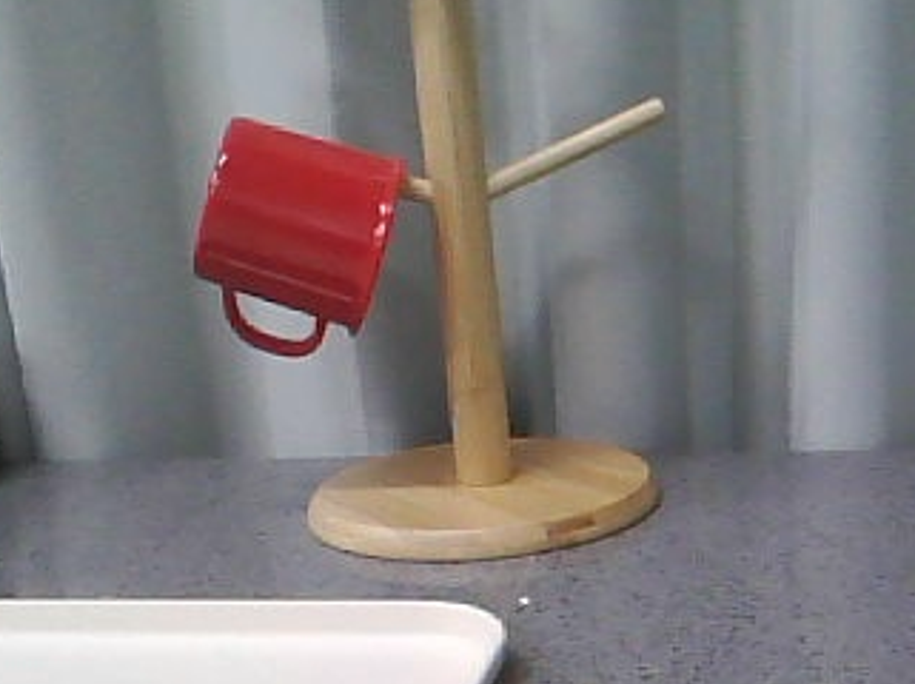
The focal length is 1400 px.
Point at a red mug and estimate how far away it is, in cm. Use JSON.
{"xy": [295, 220], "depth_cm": 52.0}
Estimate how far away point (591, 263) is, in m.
0.659
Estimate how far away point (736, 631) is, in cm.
46.4
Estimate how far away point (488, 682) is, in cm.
40.8
